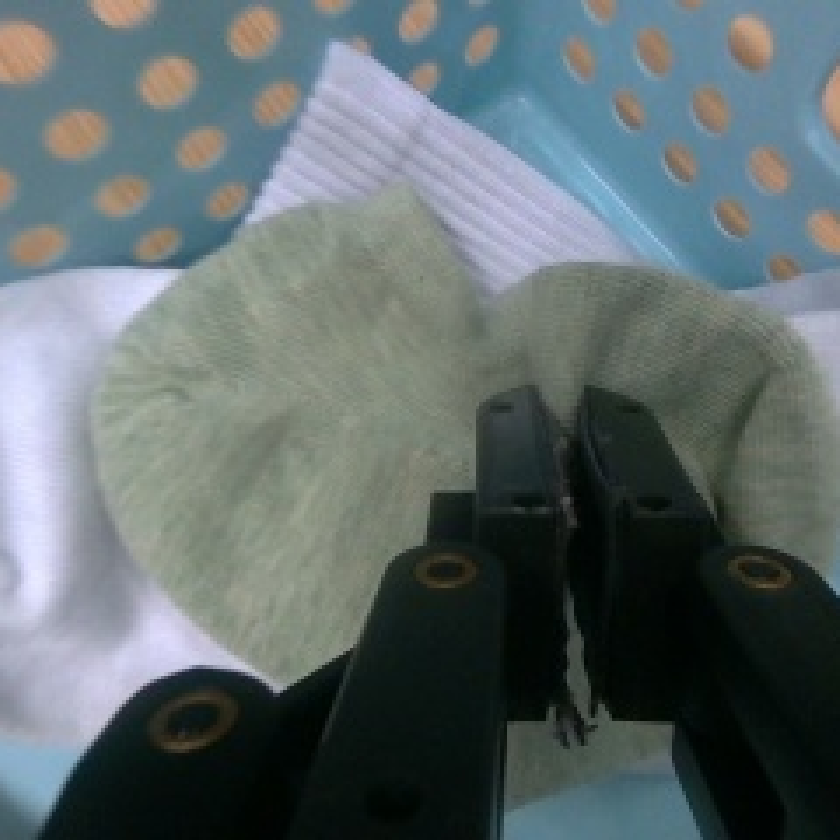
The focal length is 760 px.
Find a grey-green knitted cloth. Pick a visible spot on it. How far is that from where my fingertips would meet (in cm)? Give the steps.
Where the fingertips would meet: pixel (542, 463), depth ~ 11.2 cm
Grey-green knitted cloth: pixel (306, 372), depth ~ 12.4 cm
Forward = object depth - fingertip depth = 12.4 - 11.2 = 1.2 cm
Right of the fingertips ~ -3.7 cm
Down from the fingertips ~ -1.4 cm
Total distance = sqrt(forward**2 + right**2 + down**2) = sqrt(1.2**2 + (-3.7)**2 + (-1.4)**2) = 4.1 cm
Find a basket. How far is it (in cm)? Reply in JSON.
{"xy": [1, 141], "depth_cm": 10.1}
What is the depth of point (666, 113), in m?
0.142
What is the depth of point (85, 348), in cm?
12.1
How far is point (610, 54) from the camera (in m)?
0.143
